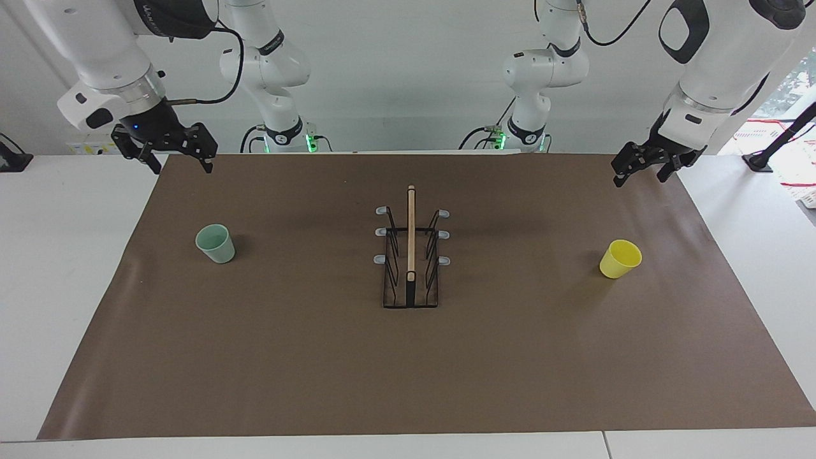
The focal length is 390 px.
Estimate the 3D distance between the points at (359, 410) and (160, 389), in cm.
42.2
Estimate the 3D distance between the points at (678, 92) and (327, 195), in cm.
85.5
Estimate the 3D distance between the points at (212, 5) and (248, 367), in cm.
69.3
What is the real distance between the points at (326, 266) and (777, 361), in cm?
107.4
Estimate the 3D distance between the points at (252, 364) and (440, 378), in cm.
41.2
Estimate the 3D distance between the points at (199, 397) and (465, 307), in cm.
61.0
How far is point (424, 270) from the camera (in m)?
0.99
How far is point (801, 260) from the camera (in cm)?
106.1
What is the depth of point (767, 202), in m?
1.18
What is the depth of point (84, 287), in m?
0.95
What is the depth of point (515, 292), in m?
0.97
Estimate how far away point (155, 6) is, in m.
0.50
